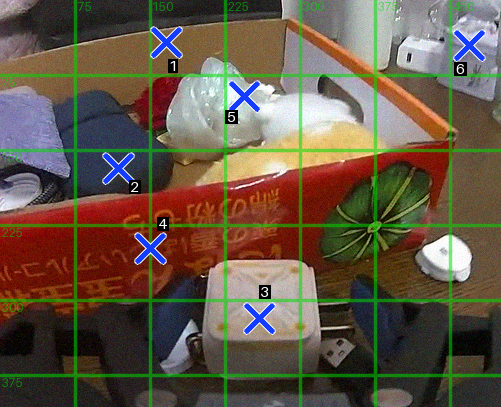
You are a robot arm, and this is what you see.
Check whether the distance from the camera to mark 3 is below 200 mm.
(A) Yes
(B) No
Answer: (A)
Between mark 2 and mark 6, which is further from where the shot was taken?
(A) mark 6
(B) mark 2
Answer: (A)
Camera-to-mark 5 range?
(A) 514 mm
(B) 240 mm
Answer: (B)
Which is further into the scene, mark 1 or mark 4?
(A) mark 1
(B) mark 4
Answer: (A)
